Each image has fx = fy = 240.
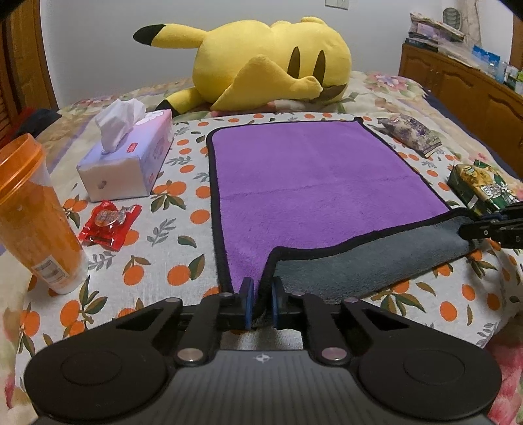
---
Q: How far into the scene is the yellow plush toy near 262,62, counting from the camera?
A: approx. 36.7 centimetres
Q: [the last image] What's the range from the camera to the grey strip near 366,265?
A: approx. 17.8 centimetres
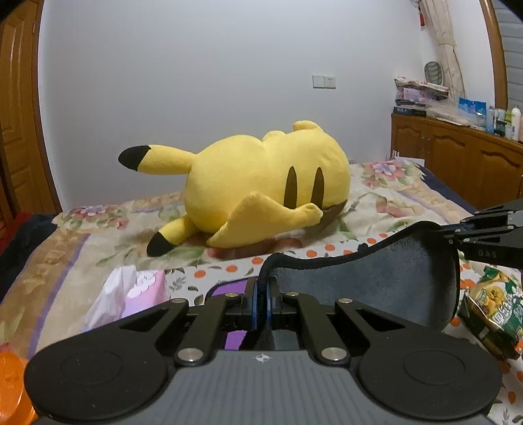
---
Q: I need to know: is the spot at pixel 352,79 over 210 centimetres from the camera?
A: no
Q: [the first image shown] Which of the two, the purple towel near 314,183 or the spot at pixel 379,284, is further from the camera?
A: the purple towel near 314,183
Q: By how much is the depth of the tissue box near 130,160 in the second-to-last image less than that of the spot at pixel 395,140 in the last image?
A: 139.0 centimetres
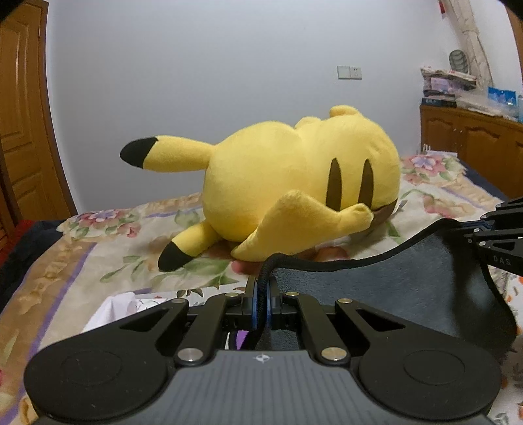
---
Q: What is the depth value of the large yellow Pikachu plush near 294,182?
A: approx. 37.1 centimetres
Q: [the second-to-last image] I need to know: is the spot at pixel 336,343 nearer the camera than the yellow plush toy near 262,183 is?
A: yes
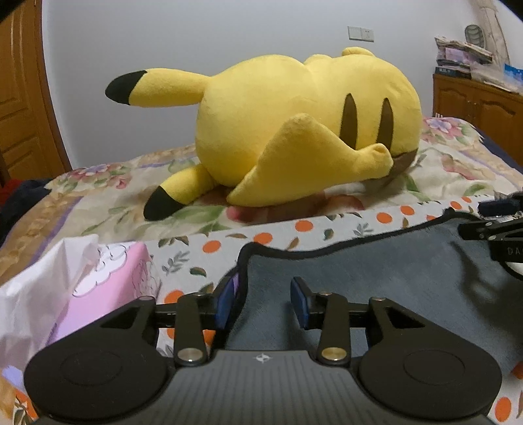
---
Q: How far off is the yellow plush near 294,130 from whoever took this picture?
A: approx. 22.7 centimetres
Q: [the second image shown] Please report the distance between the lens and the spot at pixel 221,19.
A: approx. 107.8 centimetres
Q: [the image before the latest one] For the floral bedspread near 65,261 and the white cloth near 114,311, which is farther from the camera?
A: the floral bedspread
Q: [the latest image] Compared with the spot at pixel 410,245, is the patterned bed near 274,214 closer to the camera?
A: no
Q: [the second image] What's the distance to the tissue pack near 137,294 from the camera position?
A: approx. 27.7 centimetres
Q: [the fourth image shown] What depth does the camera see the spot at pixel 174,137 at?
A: approx. 130.0 centimetres
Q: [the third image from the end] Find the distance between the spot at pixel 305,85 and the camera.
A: approx. 138.5 centimetres
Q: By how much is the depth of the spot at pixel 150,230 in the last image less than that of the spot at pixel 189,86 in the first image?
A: 33.2 centimetres
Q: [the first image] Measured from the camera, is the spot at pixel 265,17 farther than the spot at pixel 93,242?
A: yes
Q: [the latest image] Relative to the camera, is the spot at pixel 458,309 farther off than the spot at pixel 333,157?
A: no
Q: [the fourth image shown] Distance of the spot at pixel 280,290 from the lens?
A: approx. 18.6 centimetres
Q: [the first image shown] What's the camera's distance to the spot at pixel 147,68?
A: approx. 117.7 centimetres
